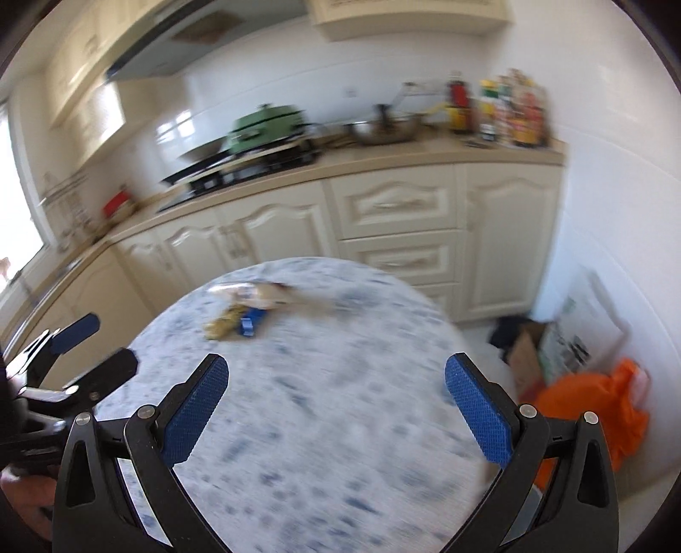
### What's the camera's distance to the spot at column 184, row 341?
around 14.6 inches

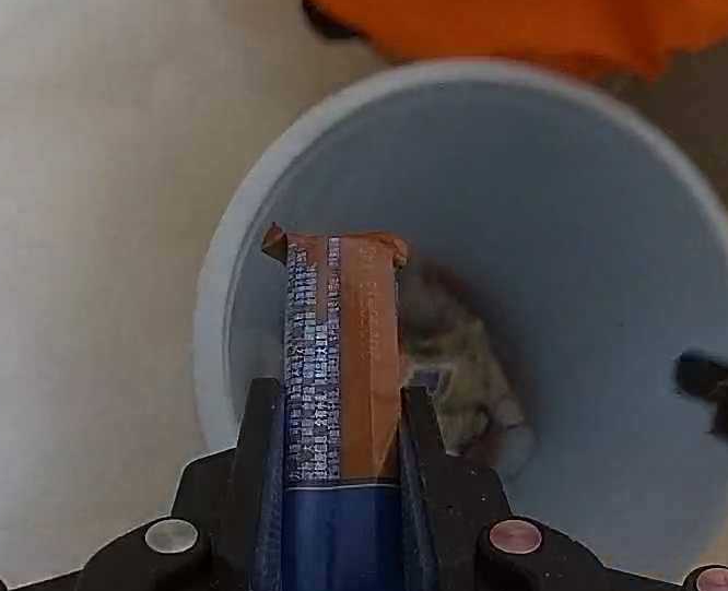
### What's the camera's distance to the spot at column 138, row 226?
around 20.2 inches

